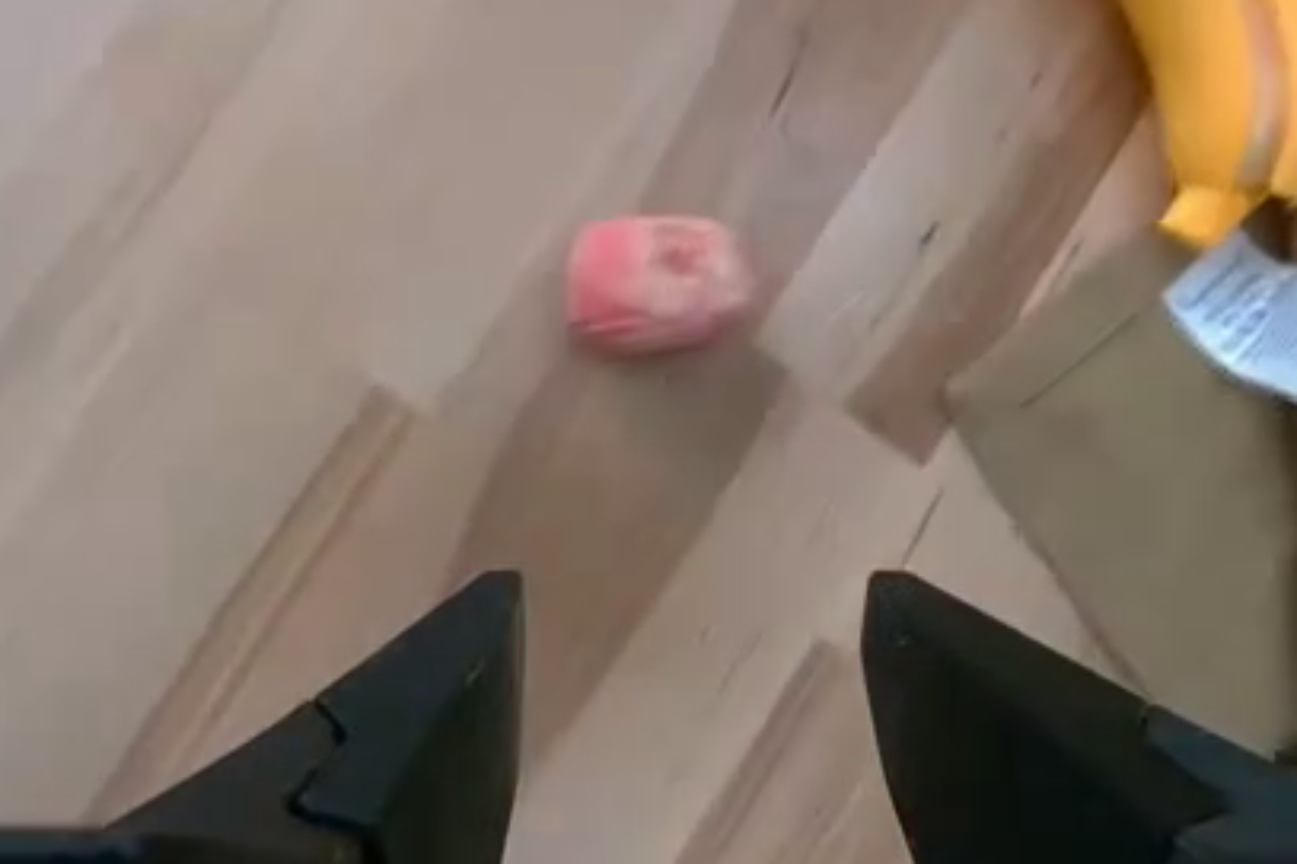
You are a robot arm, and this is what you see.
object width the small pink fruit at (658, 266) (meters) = 0.023
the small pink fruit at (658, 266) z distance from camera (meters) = 0.181
